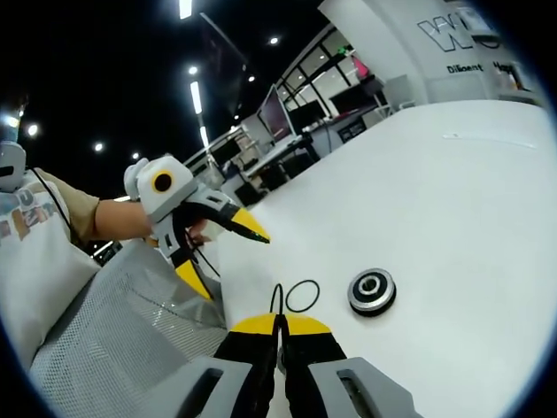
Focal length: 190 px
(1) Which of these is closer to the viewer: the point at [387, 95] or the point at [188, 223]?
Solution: Looks like the point at [188, 223].
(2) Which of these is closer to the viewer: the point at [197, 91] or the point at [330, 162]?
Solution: Looks like the point at [330, 162].
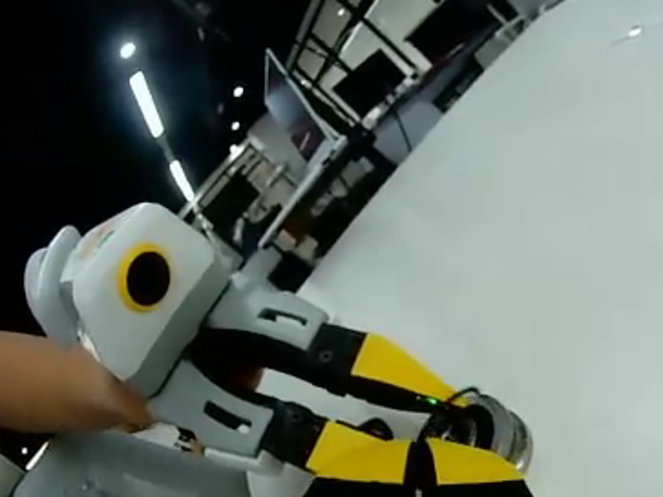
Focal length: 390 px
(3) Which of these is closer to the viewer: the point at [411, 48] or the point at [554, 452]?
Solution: Looks like the point at [554, 452].
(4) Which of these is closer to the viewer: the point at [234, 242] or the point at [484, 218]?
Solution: Looks like the point at [484, 218].
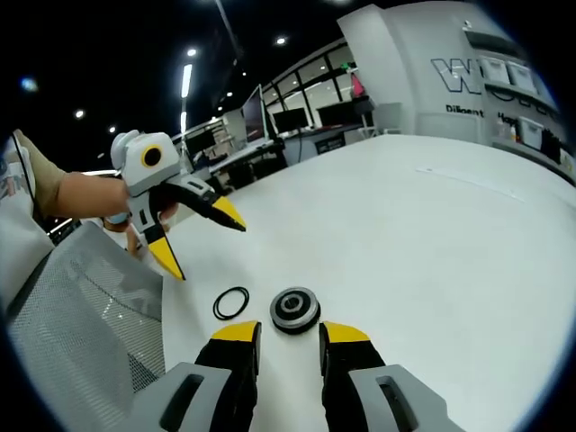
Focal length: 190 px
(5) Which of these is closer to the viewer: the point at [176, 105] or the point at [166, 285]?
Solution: Looks like the point at [166, 285].
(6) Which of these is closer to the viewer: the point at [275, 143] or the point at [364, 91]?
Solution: Looks like the point at [275, 143].
